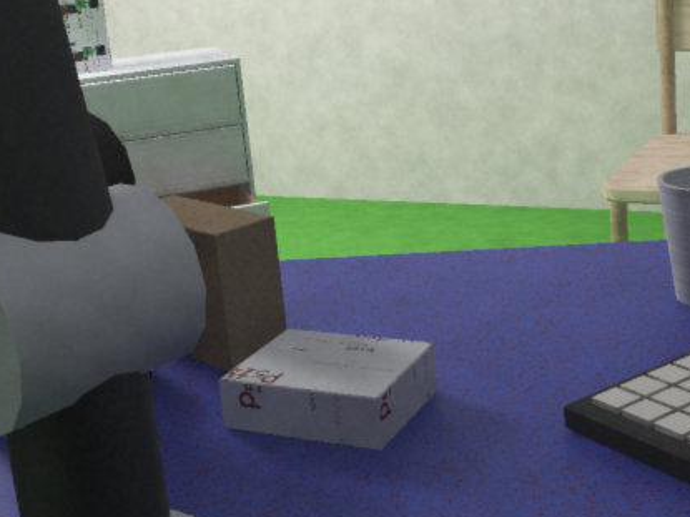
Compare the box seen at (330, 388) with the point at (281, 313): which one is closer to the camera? the box seen at (330, 388)
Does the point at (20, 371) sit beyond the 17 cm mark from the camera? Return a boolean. true
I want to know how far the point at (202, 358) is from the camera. 67.8 cm
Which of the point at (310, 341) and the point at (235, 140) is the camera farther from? the point at (235, 140)
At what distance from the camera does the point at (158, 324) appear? 37.6 cm
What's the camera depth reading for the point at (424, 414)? 58.5 cm
